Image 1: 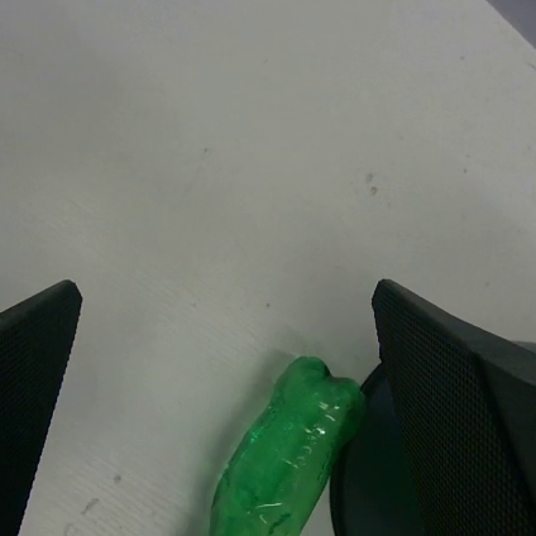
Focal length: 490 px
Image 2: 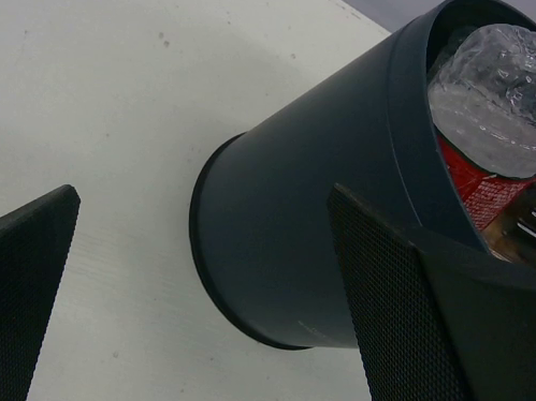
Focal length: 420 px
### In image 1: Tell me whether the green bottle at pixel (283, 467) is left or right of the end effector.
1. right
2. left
1

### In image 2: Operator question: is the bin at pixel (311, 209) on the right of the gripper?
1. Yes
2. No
1

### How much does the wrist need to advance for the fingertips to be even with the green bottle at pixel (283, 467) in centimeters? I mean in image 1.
1.5 centimetres.

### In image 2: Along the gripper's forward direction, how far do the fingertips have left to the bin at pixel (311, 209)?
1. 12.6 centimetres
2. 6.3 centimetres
2

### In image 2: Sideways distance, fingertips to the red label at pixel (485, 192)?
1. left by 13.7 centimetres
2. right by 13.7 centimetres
2

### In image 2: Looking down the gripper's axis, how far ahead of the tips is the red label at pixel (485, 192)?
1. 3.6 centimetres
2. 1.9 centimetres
1

